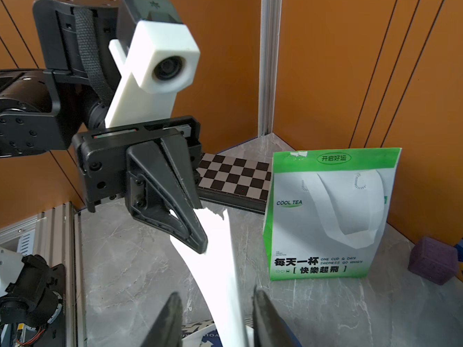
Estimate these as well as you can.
how much to nudge the hand left or right for the takeout receipt seen at <216, 267>
I need it in centimetres.
left by 0.2
Tell me whether the jaws would still fall short of the takeout receipt seen at <216, 267> once pushed 8.4 centimeters along their axis. Write 1 for yes and 0 for no.
0
